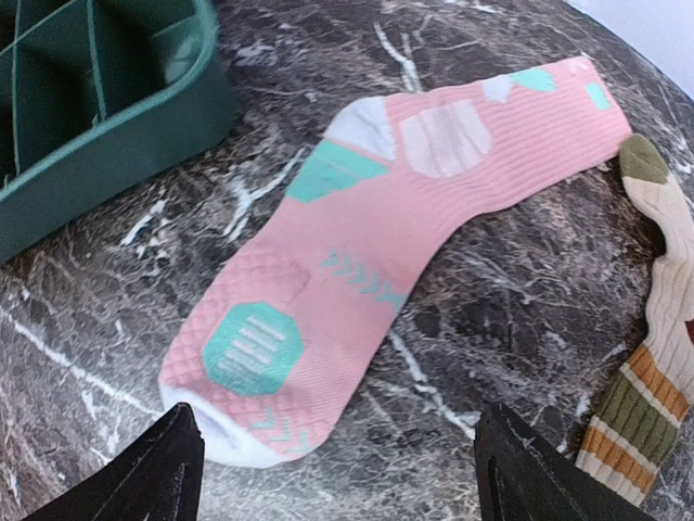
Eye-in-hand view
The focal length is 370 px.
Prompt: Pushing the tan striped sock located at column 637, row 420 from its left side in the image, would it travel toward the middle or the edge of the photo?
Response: The edge.

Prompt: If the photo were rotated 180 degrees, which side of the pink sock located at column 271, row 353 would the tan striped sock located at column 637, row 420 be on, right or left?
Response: Left.

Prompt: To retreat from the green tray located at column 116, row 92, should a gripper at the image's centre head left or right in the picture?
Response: Right.

